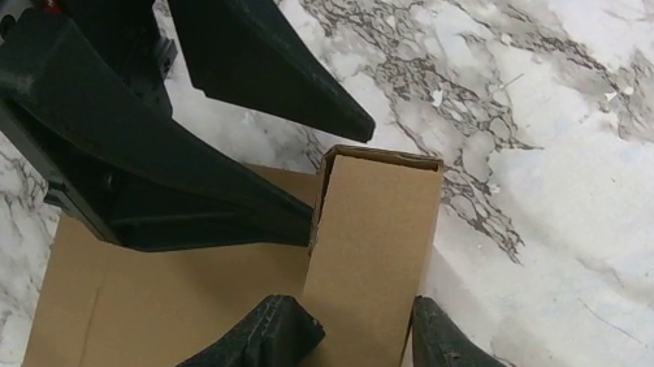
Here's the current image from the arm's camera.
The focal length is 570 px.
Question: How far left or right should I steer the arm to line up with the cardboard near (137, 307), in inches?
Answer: Probably 4.4 inches to the left.

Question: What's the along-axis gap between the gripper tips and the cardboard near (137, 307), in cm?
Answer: 7.1 centimeters forward.

